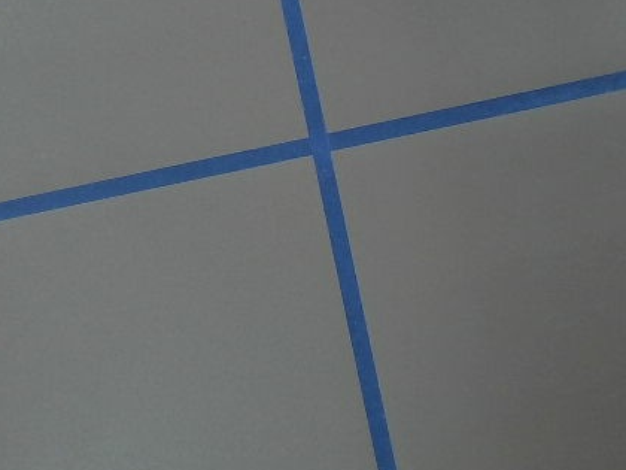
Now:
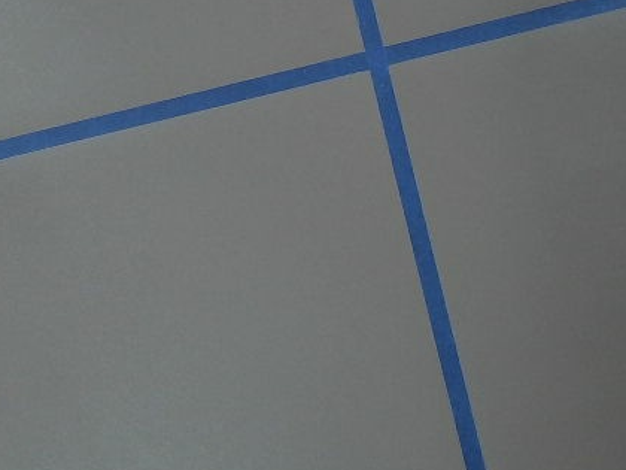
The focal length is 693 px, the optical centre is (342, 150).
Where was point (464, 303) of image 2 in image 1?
[396, 383]
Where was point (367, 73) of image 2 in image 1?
[310, 158]
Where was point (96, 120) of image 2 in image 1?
[48, 194]
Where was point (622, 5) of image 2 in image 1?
[556, 101]
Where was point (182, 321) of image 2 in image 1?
[125, 391]
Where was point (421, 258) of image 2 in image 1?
[356, 338]
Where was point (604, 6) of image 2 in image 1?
[539, 101]
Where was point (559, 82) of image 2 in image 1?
[494, 173]
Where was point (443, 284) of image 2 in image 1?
[377, 363]
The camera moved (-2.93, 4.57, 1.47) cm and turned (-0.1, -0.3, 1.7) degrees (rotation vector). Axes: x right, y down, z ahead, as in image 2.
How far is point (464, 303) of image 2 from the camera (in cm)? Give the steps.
Same point in image 1: (396, 383)
Lens distortion: small
With the camera's turn undone = (396, 383) rotated by (0.1, 0.3, -1.7) degrees = (406, 380)
Disparity in y = 380 - 303 = 77 px
Pixels from centre = 380 - 150 = 230 px
Depth = (focal length * move down - pixels from centre * move ahead) / disparity = (693 * 4.57 - 230 * 1.47) / 77 = (3167.01 - 338.1) / 77 = 2828.91 / 77 = 36.7 cm
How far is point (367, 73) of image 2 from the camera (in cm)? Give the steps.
Same point in image 1: (310, 158)
Lens distortion: small
With the camera's turn undone = (310, 158) rotated by (0.1, 0.3, -1.7) degrees = (314, 158)
Disparity in y = 158 - 73 = 85 px
Pixels from centre = 158 - 150 = 8 px
Depth = (focal length * move down - pixels from centre * move ahead) / disparity = (693 * 4.57 - 8 * 1.47) / 85 = (3167.01 - 11.76) / 85 = 3155.25 / 85 = 37.1 cm
